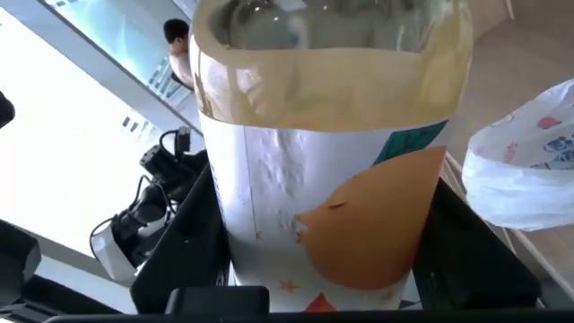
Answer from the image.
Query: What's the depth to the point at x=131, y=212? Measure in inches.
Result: approximately 22.0 in
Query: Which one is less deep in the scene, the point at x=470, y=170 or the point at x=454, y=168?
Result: the point at x=470, y=170
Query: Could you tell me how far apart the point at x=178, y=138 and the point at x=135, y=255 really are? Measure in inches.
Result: approximately 9.7 in
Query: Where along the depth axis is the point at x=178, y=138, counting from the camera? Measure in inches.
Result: approximately 21.4 in
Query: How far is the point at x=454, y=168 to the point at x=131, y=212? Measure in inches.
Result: approximately 25.1 in
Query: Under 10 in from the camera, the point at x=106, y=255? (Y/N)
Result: N
